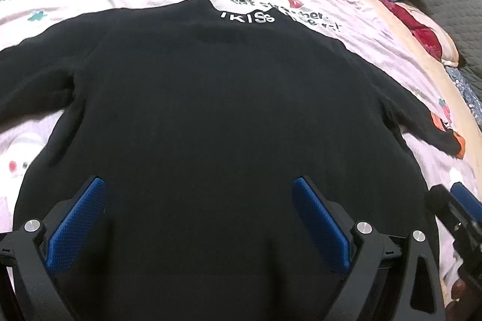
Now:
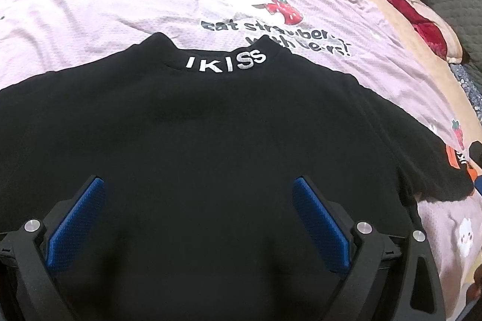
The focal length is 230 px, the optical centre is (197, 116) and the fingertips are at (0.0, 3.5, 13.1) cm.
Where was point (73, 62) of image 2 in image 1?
[138, 7]
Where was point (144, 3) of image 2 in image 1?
out of view
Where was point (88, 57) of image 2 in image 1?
[149, 5]
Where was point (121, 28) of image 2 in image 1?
out of view
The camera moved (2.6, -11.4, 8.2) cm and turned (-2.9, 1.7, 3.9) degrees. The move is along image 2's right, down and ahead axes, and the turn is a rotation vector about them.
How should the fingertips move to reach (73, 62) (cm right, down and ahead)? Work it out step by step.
In image 1: (138, 7)
Lens distortion: too large to triangulate
Estimated depth ≈ 22.1 cm
Right of the camera ≈ -13.5 cm
Down from the camera ≈ -5.9 cm
Offset = (right, down, depth) - fingertips = (-13.5, -5.9, 22.1) - (0.0, 3.5, 13.1) = (-13.5, -9.4, 9.0) cm
Between the fingers? no
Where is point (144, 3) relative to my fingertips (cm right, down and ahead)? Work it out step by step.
In image 1: out of view, so can't triangulate
Estimated depth ≈ 29.6 cm
Right of the camera ≈ -7.6 cm
Down from the camera ≈ -16.2 cm
Offset = (right, down, depth) - fingertips = (-7.6, -16.2, 29.6) - (0.0, 3.5, 13.1) = (-7.6, -19.7, 16.5) cm
Between the fingers? no
